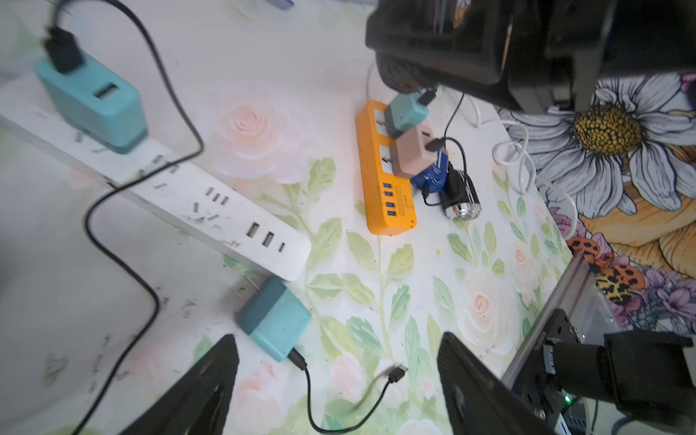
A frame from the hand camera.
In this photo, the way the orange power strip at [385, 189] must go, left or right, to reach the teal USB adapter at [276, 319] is left.
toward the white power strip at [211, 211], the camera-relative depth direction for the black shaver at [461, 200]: closer
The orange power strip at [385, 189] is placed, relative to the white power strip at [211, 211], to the right in this shot.
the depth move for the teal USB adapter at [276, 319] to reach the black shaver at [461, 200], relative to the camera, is farther
